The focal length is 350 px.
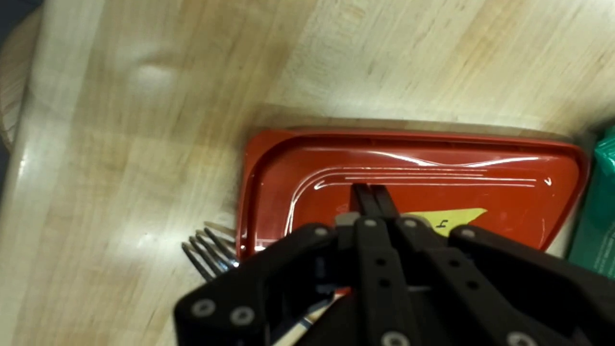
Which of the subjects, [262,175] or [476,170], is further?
[476,170]

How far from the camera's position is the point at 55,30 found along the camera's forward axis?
143 millimetres

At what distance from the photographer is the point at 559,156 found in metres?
0.223

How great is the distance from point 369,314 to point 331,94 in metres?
0.129

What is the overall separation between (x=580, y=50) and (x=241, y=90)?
0.196m

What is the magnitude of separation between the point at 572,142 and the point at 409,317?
233 mm

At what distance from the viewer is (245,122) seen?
0.590 ft

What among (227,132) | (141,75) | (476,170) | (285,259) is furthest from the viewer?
(476,170)

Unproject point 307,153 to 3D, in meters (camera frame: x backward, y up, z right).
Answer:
(-0.184, 0.011, 0.000)

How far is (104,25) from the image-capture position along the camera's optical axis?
0.480ft

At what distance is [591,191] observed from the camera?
248 millimetres

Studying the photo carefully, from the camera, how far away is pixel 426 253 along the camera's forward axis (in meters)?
0.103

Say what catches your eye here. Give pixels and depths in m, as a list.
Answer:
- fork [211, 252]: 0.213 m
- torn yellow sticker [449, 218]: 0.224 m
- green packet [598, 216]: 0.248 m
- red lid [307, 173]: 0.190 m

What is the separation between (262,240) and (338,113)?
8.4cm

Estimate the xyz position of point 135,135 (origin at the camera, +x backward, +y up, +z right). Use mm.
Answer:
(-170, 18, -83)

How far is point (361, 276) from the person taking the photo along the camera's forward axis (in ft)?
0.301

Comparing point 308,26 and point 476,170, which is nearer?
point 308,26

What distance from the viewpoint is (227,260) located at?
217mm
